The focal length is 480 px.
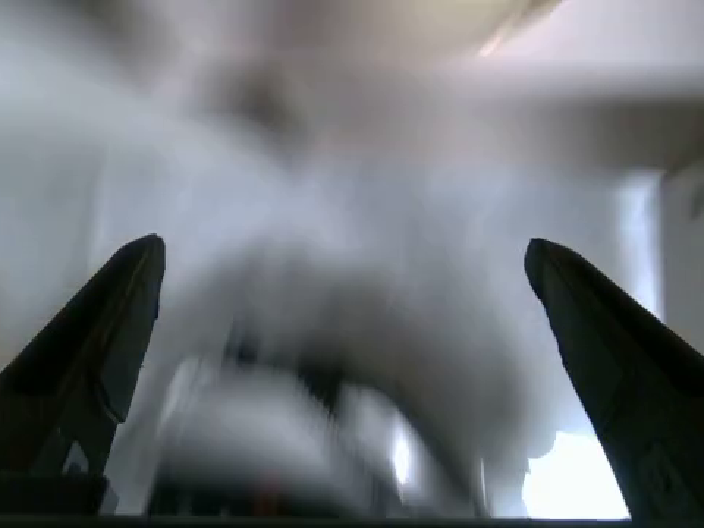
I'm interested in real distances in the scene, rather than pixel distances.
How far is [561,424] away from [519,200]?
0.940 ft

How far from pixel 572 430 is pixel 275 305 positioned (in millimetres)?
427

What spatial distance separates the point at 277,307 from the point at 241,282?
0.232 feet

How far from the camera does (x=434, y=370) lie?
0.66 metres

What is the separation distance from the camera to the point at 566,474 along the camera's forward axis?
0.63 m

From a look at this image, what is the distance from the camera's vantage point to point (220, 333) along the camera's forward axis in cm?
75.0

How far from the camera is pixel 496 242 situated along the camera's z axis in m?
0.64

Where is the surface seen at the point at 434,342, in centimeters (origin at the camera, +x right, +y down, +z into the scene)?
(11.0, 10.6, 66.3)

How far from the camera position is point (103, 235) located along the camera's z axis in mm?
777

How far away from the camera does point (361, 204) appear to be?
68.3cm

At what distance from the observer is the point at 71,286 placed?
770 millimetres

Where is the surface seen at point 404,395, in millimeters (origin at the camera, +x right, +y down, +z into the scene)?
(71, 182, 674)

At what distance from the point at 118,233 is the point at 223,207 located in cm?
19.3

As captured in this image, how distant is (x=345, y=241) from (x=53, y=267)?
1.560 ft

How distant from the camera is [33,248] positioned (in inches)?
27.63

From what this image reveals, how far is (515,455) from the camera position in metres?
0.64

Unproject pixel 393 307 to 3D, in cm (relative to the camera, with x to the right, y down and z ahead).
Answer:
(5.7, 6.0, 67.7)

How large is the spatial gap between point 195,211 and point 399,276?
0.34 meters
